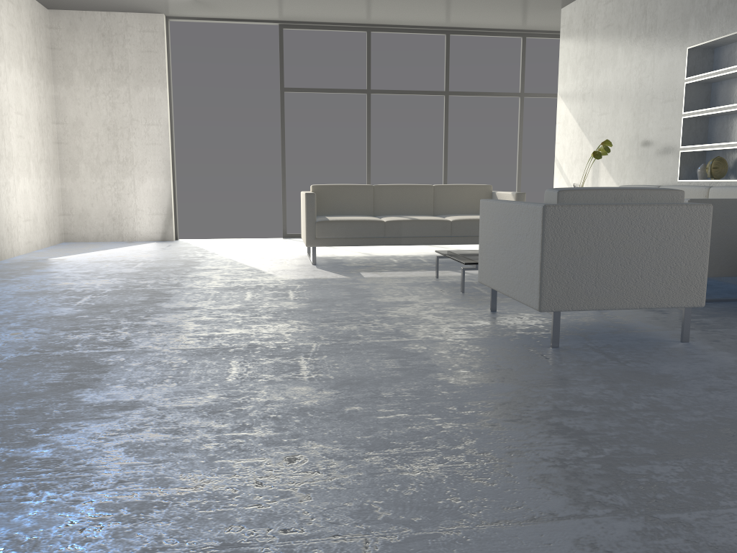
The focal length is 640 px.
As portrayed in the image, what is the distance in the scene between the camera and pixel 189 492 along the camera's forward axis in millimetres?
1422

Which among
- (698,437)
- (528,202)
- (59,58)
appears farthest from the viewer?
(59,58)

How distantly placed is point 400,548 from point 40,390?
1463 mm

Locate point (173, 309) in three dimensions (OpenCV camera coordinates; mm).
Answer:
(-1056, 177, 3451)

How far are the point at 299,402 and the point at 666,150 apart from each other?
166 inches

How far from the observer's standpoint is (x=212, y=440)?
1.71 m

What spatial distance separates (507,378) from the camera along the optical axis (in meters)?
2.25

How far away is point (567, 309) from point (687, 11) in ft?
11.1

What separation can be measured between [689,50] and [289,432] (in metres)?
4.49

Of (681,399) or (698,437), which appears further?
(681,399)

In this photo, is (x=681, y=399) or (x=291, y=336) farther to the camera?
(x=291, y=336)

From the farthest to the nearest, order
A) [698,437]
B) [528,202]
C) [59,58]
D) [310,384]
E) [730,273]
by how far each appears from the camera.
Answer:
[59,58] > [730,273] > [528,202] > [310,384] > [698,437]

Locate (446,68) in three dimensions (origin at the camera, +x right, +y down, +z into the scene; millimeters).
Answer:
(943, -2509, 7711)

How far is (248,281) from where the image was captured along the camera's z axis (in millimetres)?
4388

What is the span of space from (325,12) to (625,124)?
3.41 m

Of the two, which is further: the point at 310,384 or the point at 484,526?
the point at 310,384

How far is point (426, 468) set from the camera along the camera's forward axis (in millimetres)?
1541

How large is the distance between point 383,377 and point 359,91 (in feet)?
19.5

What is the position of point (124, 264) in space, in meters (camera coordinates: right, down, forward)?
(-2.02, -0.10, 5.29)

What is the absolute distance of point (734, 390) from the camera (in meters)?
2.12

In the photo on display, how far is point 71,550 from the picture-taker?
1197 millimetres

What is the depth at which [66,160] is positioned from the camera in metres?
7.08

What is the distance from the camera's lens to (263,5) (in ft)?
21.9
